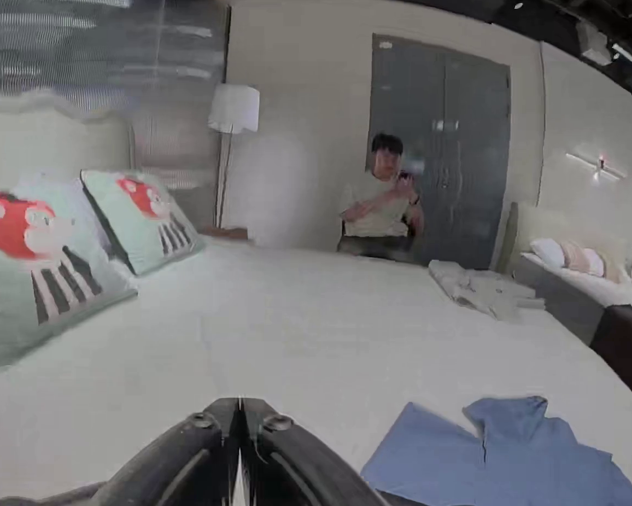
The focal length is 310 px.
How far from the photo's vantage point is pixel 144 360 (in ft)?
1.508

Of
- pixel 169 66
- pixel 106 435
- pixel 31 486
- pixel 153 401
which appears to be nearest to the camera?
pixel 31 486

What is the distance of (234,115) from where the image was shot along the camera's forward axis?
6.599 feet

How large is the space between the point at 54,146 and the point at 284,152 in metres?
2.165

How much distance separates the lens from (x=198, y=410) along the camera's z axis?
382mm

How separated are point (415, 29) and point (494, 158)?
4.732 ft

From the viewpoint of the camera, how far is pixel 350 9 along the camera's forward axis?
2.465 m

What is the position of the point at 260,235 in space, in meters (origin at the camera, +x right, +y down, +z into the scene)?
(-0.536, -0.173, 2.997)

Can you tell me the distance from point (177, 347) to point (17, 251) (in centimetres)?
38.3

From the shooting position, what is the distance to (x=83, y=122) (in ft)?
3.185

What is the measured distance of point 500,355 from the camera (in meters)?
0.674

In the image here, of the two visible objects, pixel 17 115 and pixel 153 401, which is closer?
pixel 153 401

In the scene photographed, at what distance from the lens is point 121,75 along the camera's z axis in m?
1.222

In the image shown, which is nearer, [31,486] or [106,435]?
[31,486]

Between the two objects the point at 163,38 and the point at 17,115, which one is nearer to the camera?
the point at 17,115

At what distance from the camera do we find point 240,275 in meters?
0.958

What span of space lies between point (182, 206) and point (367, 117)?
182.5cm

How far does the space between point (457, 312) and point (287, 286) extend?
1.758 ft

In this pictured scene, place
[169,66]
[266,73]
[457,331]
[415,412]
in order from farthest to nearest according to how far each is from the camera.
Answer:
[266,73]
[169,66]
[457,331]
[415,412]

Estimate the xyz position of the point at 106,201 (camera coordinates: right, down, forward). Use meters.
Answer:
(-0.648, -0.174, 0.815)

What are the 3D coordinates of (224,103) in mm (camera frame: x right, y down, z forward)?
(-598, -1064, 1968)

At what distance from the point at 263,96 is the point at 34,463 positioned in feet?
10.021

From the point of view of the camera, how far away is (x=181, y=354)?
0.505 meters
